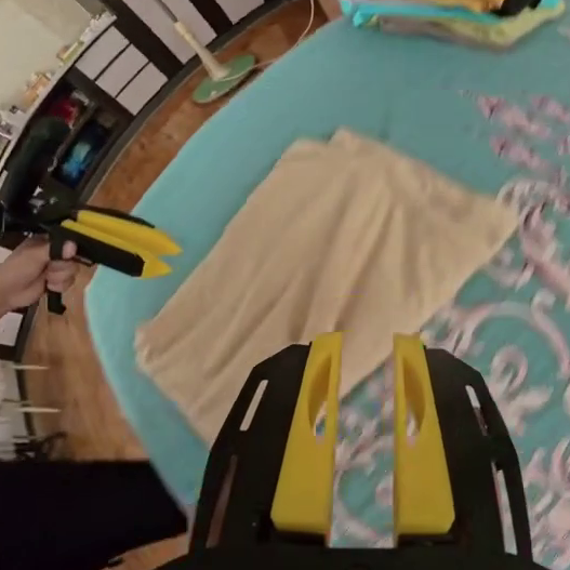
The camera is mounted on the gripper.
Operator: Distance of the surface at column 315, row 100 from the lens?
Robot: ~39.9 cm
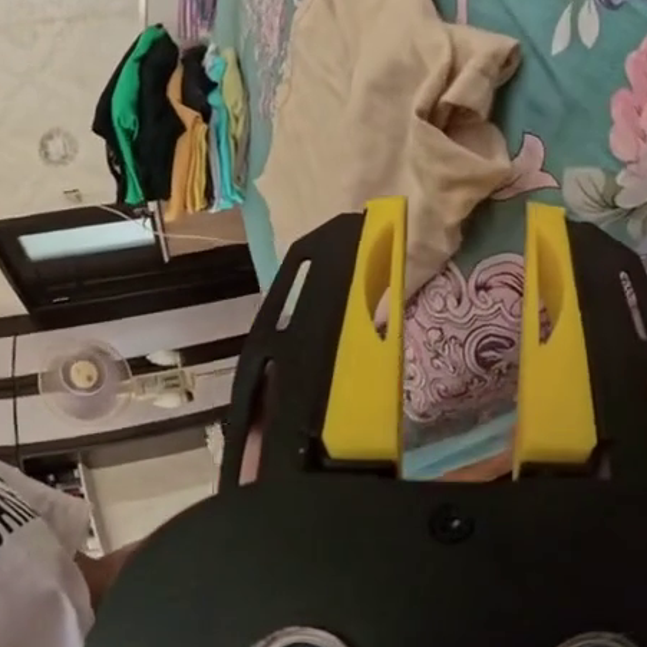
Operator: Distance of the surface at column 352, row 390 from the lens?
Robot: ~7.5 cm
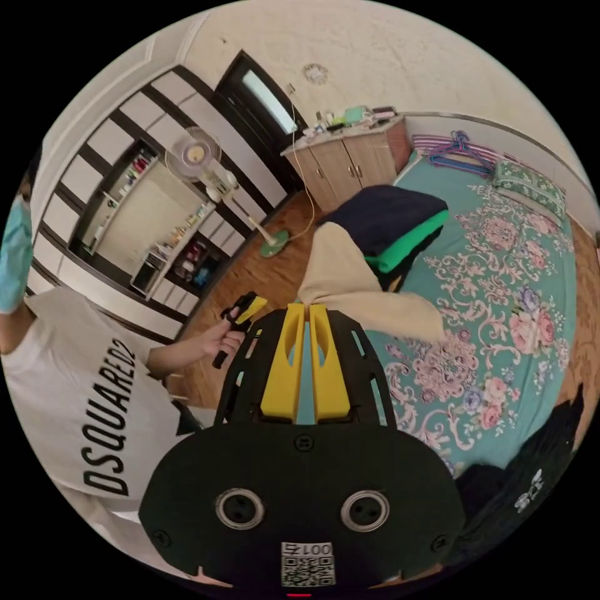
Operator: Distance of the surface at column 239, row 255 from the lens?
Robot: ~229.3 cm
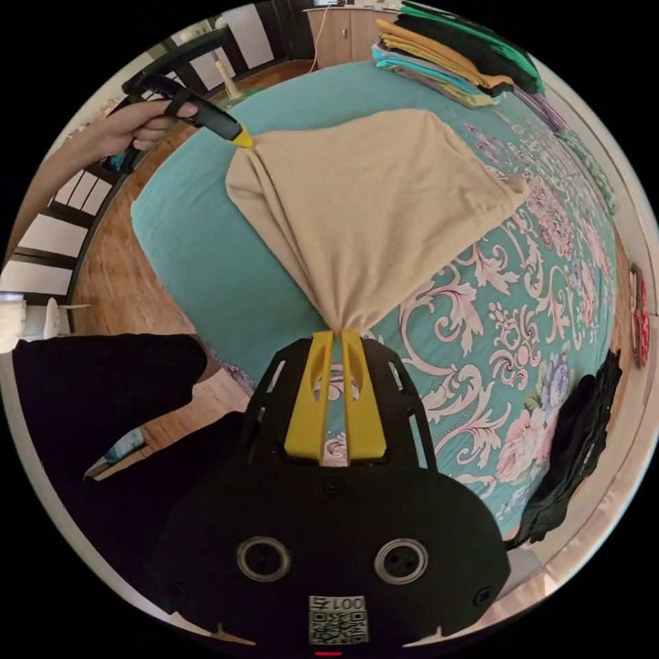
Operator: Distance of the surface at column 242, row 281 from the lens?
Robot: ~18.4 cm
